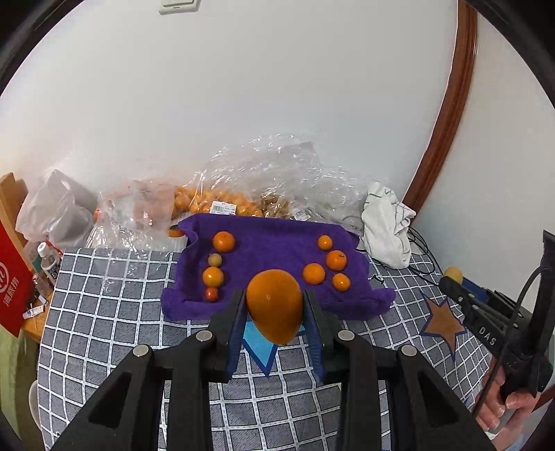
For this image, determine the depth of the surface at (269,389). Measure in cm. Number only. Answer: 23.7
Which of the purple towel at (271,243) and the mandarin at (224,241) is the camera farther from? Answer: purple towel
Out of the large orange fruit at (274,304) and the surface at (229,282), which is closer in? Answer: large orange fruit at (274,304)
How far from the camera would you say the surface at (225,268) is, in cm? Number only. Answer: 36.9
What is the direct line distance between the mandarin at (224,241) and the purple towel at (271,243), in cm? Number only. Answer: 10.3
Compute the norm of the vector from the large orange fruit at (274,304) to the surface at (426,228). Measure in cm. Number only. Answer: 74.7
Out of the surface at (426,228) and the surface at (272,198), which one is the farther away? Answer: surface at (426,228)
